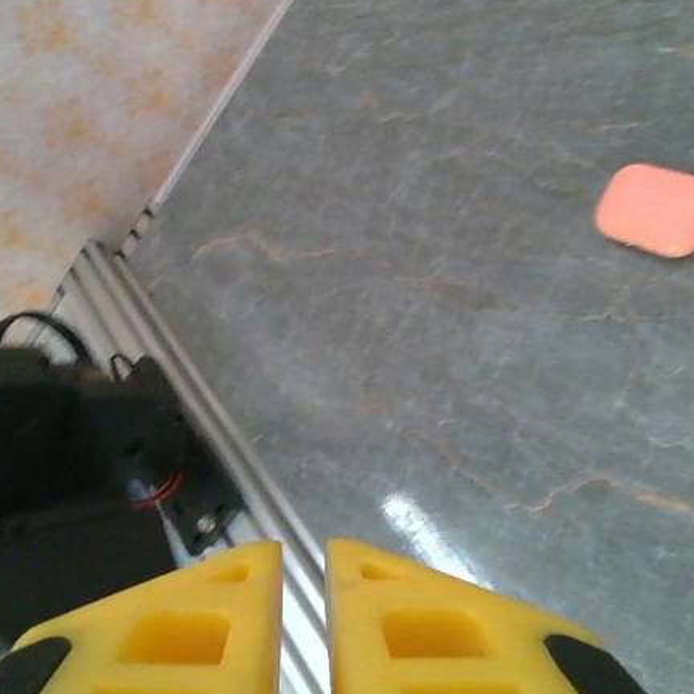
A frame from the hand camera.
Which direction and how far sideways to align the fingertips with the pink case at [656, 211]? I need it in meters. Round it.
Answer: Estimate: 0.19 meters right.
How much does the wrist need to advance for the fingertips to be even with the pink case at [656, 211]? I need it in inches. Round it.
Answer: 11 inches.
